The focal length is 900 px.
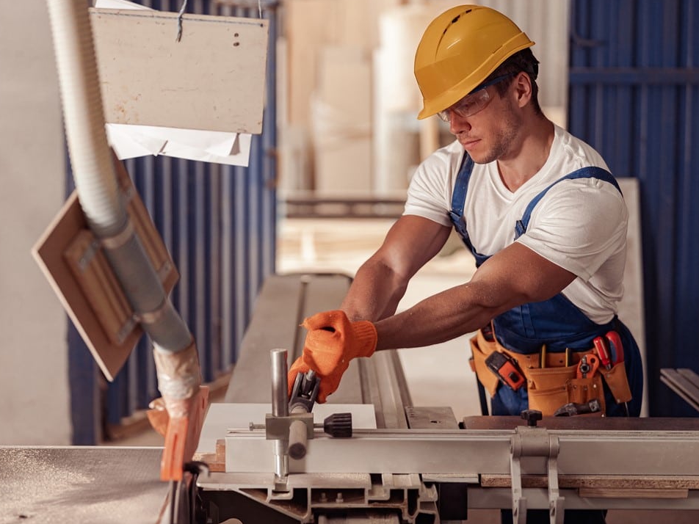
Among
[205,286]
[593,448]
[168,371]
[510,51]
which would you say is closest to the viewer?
[168,371]

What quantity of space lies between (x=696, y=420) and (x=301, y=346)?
116 cm

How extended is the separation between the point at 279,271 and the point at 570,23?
4.18m

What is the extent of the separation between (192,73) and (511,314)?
3.56 feet

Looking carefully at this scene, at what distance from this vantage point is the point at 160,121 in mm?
2082

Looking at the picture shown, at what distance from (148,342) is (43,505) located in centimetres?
296

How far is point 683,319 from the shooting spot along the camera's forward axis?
15.2ft

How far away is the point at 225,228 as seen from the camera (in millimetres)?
5224

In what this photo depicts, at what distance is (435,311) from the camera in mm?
2081

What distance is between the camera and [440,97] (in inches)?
91.4

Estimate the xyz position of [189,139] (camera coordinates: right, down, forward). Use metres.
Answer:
(-0.39, -0.30, 2.17)

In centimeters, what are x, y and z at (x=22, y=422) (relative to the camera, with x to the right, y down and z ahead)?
(-147, 72, 402)

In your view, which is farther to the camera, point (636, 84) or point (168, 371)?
point (636, 84)

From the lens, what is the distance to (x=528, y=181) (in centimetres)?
240

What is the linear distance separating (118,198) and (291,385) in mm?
838

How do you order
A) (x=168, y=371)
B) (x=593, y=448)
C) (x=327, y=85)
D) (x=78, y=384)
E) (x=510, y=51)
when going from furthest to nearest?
(x=327, y=85) → (x=78, y=384) → (x=510, y=51) → (x=593, y=448) → (x=168, y=371)

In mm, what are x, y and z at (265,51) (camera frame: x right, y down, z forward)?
(-194, -485, 2069)

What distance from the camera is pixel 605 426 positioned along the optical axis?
2.03 metres

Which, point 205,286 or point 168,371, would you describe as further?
point 205,286

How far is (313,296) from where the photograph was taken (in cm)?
349

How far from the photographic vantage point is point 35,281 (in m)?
3.90

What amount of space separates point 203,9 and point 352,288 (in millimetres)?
2848
